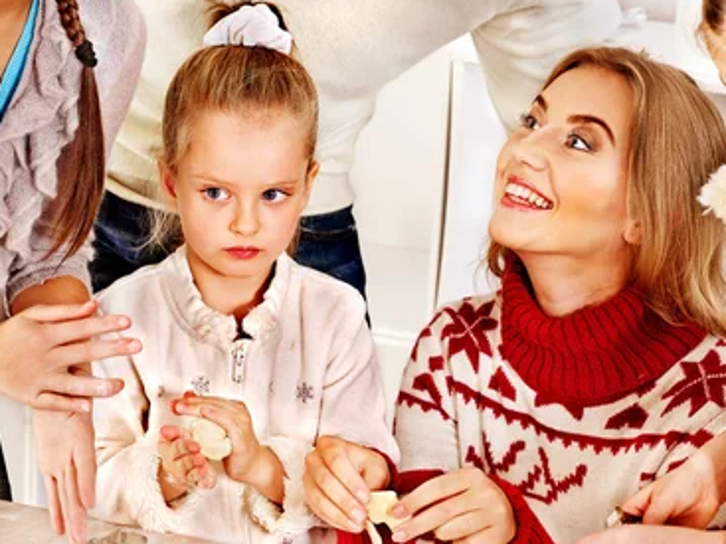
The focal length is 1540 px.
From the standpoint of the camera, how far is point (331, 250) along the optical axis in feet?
5.79

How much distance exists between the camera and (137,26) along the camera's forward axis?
1.71m

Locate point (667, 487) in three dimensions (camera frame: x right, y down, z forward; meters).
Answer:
(0.32, 0.23, 1.61)

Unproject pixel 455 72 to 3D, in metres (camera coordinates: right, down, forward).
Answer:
(0.10, -0.22, 1.68)

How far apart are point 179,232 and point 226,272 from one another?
0.25 feet

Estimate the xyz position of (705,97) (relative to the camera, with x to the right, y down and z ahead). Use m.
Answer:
(0.35, -0.18, 1.62)

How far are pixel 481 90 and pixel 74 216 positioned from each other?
0.47 metres

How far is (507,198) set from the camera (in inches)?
65.6

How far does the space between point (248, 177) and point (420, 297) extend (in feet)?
0.79

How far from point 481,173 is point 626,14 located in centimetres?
23

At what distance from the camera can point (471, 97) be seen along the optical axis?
169cm

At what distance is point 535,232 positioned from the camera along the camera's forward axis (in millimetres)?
1658

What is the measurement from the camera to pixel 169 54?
1.74 metres

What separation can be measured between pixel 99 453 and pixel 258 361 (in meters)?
0.21

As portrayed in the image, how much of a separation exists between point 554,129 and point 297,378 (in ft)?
1.33

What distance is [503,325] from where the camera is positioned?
173 centimetres

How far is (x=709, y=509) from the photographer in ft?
5.34

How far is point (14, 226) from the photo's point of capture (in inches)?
65.6
